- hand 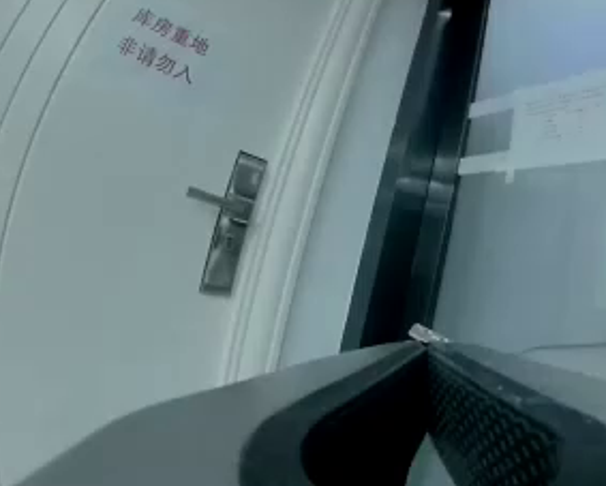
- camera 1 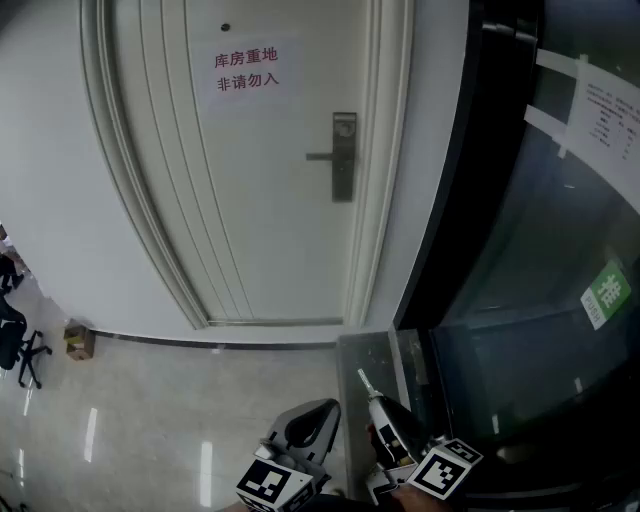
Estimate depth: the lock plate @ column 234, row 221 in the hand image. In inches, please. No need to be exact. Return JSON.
{"answer_in": 31}
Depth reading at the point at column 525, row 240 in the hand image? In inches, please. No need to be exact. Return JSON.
{"answer_in": 25}
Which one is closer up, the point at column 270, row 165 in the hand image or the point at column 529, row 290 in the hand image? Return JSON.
{"answer": "point at column 529, row 290 in the hand image"}
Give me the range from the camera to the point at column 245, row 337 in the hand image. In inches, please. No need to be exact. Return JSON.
{"answer_in": 31}
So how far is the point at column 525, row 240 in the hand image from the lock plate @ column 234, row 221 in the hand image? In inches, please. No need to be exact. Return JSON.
{"answer_in": 27}
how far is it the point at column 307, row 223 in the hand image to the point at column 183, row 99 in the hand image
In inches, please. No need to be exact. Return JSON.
{"answer_in": 16}
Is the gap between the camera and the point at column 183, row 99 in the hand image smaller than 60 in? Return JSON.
{"answer": true}
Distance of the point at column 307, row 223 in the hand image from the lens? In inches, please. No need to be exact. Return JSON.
{"answer_in": 33}
